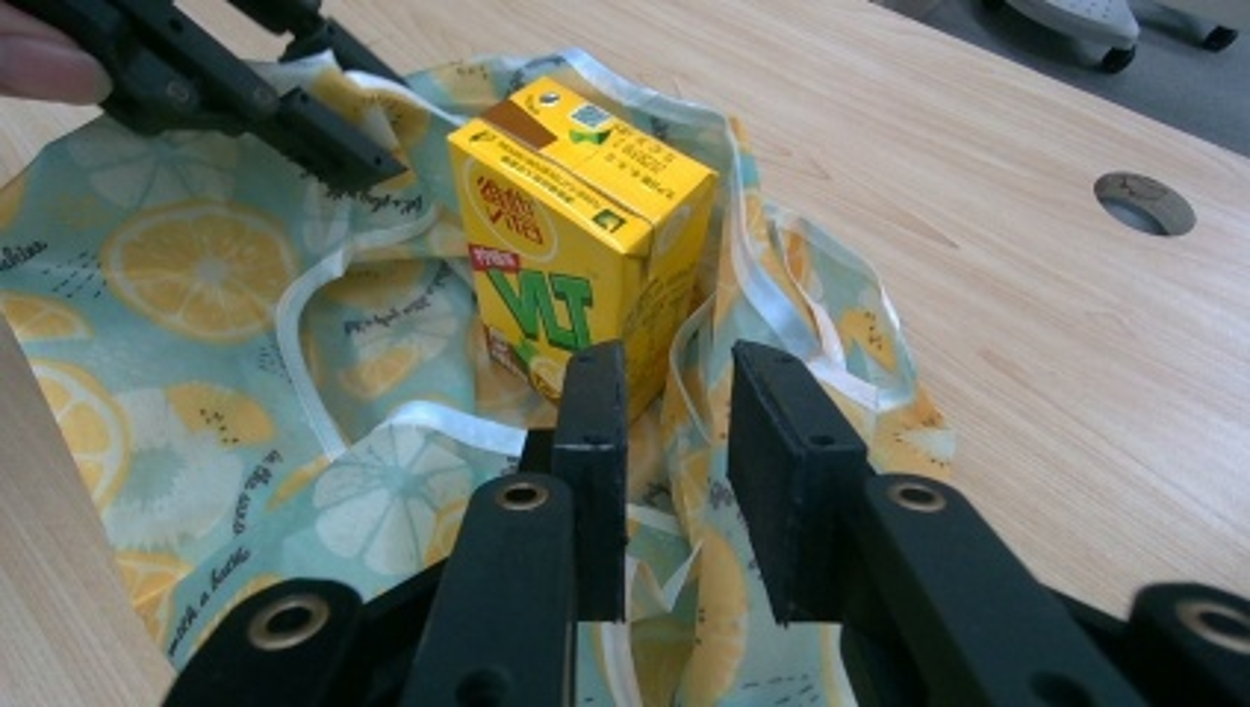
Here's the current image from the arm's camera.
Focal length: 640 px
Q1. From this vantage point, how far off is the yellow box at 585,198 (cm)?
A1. 16.1 centimetres or so.

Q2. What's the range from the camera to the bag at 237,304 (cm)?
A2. Looks like 22.0 centimetres.

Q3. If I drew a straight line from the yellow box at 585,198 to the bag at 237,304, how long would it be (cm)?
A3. About 13.8 centimetres apart.

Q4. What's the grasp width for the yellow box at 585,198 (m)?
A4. Something like 0.070 metres.

